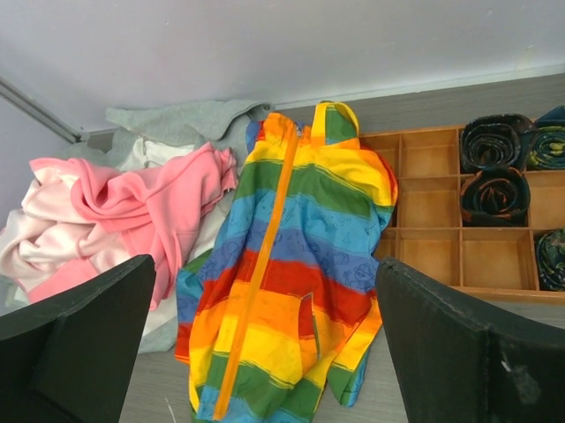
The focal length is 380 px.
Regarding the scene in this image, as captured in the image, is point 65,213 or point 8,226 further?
point 8,226

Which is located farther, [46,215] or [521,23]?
[46,215]

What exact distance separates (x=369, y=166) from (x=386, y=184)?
0.036 metres

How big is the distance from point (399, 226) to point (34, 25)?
748 mm

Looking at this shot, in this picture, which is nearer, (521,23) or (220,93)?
(521,23)

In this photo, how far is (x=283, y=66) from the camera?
724mm

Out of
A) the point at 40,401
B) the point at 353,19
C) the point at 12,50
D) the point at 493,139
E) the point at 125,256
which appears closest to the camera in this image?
the point at 40,401

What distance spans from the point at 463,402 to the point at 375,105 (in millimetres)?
702

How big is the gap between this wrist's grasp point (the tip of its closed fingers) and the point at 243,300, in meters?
0.469

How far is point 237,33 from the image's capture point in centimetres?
66.3

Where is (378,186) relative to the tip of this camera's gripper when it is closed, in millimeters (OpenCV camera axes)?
(144, -56, 401)

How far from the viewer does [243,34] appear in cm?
66.7

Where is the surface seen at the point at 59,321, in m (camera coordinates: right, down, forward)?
(-0.049, 0.024, 0.081)

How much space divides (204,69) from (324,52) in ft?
0.787

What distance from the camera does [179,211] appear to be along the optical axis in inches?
25.61

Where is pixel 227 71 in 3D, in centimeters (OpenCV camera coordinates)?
(-10.9, -27.7, 75.4)

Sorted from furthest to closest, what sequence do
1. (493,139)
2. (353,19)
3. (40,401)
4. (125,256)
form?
(125,256)
(353,19)
(493,139)
(40,401)

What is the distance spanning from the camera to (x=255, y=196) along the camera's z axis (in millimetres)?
633

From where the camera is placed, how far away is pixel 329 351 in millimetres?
536

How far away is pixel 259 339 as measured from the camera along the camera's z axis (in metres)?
0.575

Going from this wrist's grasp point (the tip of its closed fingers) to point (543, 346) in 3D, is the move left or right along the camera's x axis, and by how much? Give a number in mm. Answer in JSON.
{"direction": "right", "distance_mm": 49}

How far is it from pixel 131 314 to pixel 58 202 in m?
0.690

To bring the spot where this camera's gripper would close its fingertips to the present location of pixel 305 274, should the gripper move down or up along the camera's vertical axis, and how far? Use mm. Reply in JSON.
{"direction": "down", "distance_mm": 74}

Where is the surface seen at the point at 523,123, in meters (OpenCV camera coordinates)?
(0.336, -0.123, 0.542)

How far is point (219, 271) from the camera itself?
624 millimetres

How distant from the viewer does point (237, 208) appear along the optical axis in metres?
0.623

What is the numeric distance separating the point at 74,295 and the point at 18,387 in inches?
1.28
